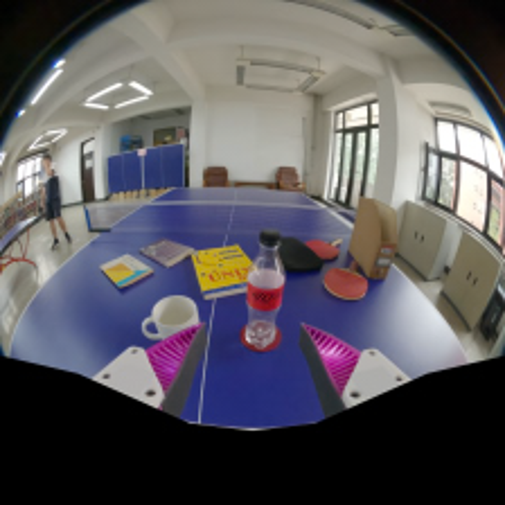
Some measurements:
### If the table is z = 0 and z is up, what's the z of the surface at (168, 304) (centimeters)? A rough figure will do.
7 cm

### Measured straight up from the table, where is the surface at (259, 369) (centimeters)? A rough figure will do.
0 cm

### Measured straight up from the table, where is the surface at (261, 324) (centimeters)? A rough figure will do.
8 cm

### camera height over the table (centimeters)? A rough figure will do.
35 cm

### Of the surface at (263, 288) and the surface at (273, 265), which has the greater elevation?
The surface at (273, 265)

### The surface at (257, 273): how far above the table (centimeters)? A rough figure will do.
18 cm

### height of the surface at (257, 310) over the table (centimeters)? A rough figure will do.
12 cm

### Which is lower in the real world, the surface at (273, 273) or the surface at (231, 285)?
The surface at (231, 285)

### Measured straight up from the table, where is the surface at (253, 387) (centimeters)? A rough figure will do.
0 cm

